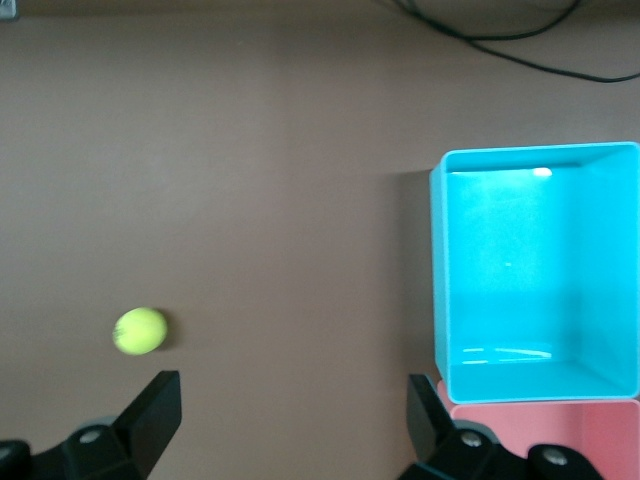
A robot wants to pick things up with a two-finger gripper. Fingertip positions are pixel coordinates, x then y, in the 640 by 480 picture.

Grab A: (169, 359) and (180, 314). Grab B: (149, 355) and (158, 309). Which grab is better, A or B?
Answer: B

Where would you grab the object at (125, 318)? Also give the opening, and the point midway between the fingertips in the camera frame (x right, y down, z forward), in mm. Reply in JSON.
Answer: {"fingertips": [[128, 304], [158, 354]], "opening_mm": 87, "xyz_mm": [-270, 132, 580]}

